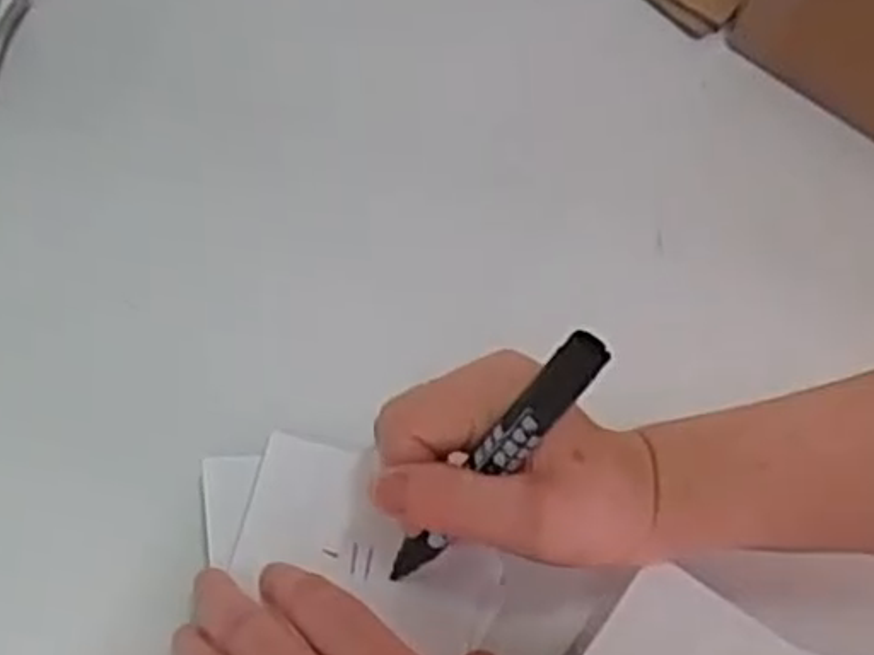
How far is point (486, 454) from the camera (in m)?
0.352
